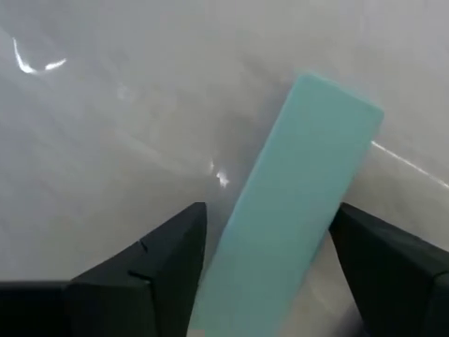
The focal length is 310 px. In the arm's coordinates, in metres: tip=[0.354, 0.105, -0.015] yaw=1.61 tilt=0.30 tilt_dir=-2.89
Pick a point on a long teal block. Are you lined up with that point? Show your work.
Long teal block: pixel (301, 197)
Going straight down, the gripper lands at: (277, 217)
Offset right in the picture ≈ 0.005 m
Offset up in the picture ≈ 0.011 m
Picture right, in the arm's axes = (cos(yaw), sin(yaw)) = (cos(1.61), sin(1.61)) = (-0.039, 0.999)
Picture up, in the arm's axes = (-sin(yaw), cos(yaw)) = (-0.999, -0.039)
Move = offset right × picture right + offset up × picture up = 0.005 × (-0.039, 0.999) + 0.011 × (-0.999, -0.039) = (-0.011, 0.005) m
Target = tip + move = (0.354, 0.105) + (-0.011, 0.005) = (0.343, 0.110) m
Length of the move = √((-0.011)² + 0.005²) = 0.012 m
Lined up (within 0.02 m)? 0.012 < 0.02, so yes
